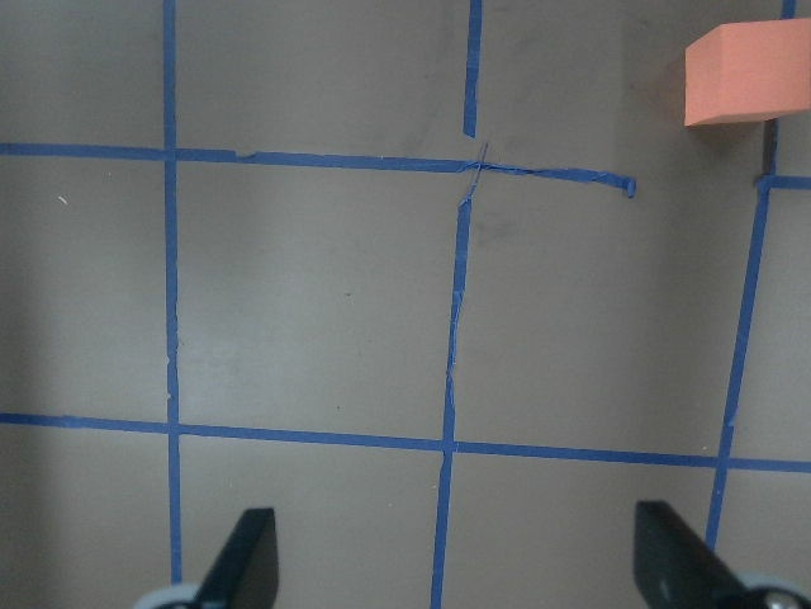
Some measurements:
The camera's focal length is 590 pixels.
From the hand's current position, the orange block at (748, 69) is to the right.
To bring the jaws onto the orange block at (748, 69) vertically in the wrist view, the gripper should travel 0.191m up.
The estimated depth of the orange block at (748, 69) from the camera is 0.401m.
